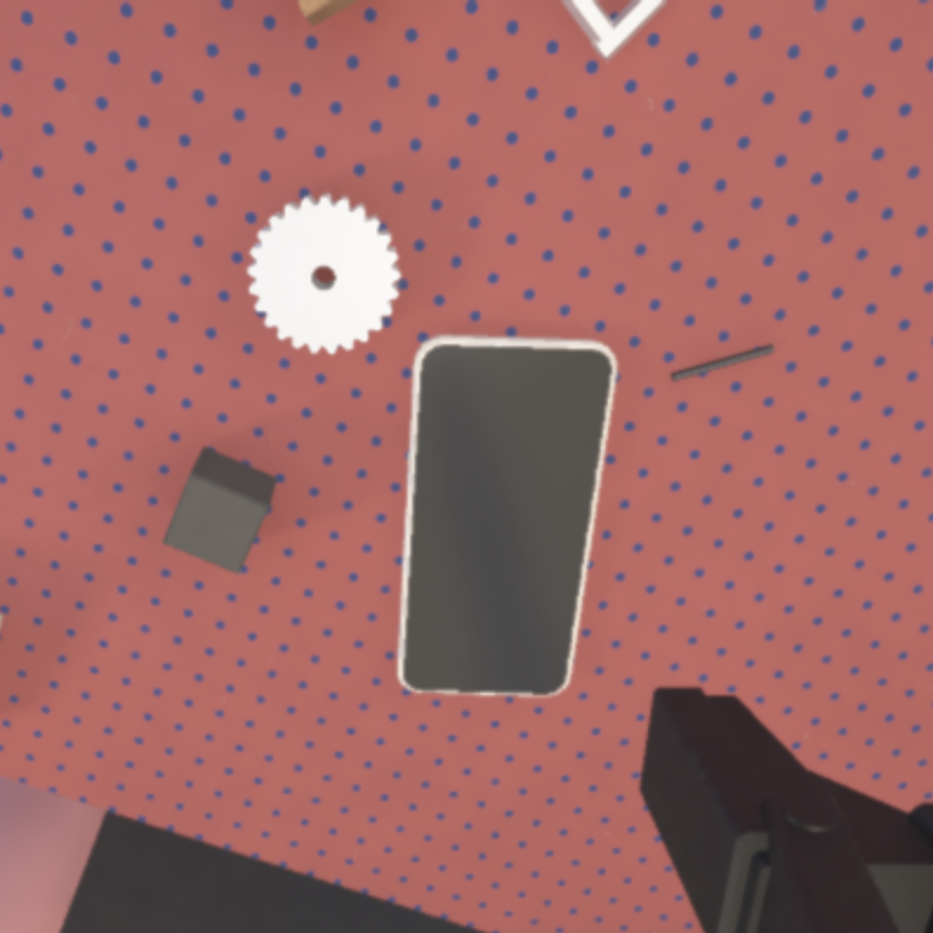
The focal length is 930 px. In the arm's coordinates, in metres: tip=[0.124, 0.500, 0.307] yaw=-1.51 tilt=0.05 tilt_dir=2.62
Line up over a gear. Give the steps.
Gear: pixel (312, 298)
Spot straight below the gripper: (340, 312)
Offset right in the picture ≈ -0.010 m
Offset up in the picture ≈ 0.005 m
Picture right, in the arm's axes = (cos(yaw), sin(yaw)) = (cos(-1.51), sin(-1.51)) = (0.061, -0.998)
Picture up, in the arm's axes = (-sin(yaw), cos(yaw)) = (0.998, 0.061)
Move = offset right · picture right + offset up · picture up = -0.010 · (0.061, -0.998) + 0.005 · (0.998, 0.061) = (0.004, 0.010) m
New position = tip + move = (0.124, 0.500) + (0.004, 0.010) = (0.128, 0.510) m
Length of the move = √(0.004² + 0.010²) = 0.011 m
Lined up before moving (within 0.02 m)? 0.011 < 0.02, so yes
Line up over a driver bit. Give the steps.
Driver bit: pixel (722, 361)
Spot straight below the gripper: (340, 312)
Offset right in the picture ≈ 0.144 m
Offset up in the picture ≈ -0.021 m
Picture right, in the arm's axes = (cos(yaw), sin(yaw)) = (cos(-1.51), sin(-1.51)) = (0.061, -0.998)
Picture up, in the arm's axes = (-sin(yaw), cos(yaw)) = (0.998, 0.061)
Move = offset right · picture right + offset up · picture up = 0.144 · (0.061, -0.998) + (-0.021) · (0.998, 0.061) = (-0.012, -0.145) m
New position = tip + move = (0.124, 0.500) + (-0.012, -0.145) = (0.112, 0.355) m
Length of the move = √((-0.012)² + (-0.145)²) = 0.145 m
Lined up before moving (within 0.02 m)? 0.145 ≥ 0.02, so no
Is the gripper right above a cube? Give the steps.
Cube: pixel (220, 510)
Spot straight below the gripper: (340, 312)
Offset right in the picture ≈ -0.046 m
Offset up in the picture ≈ -0.070 m
Picture right, in the arm's axes = (cos(yaw), sin(yaw)) = (cos(-1.51), sin(-1.51)) = (0.061, -0.998)
Picture up, in the arm's axes = (-sin(yaw), cos(yaw)) = (0.998, 0.061)
Move = offset right · picture right + offset up · picture up = -0.046 · (0.061, -0.998) + (-0.070) · (0.998, 0.061) = (-0.073, 0.042) m
New position = tip + move = (0.124, 0.500) + (-0.073, 0.042) = (0.051, 0.542) m
Length of the move = √((-0.073)² + 0.042²) = 0.084 m
Lined up (within 0.02 m)? 0.084 ≥ 0.02, so no
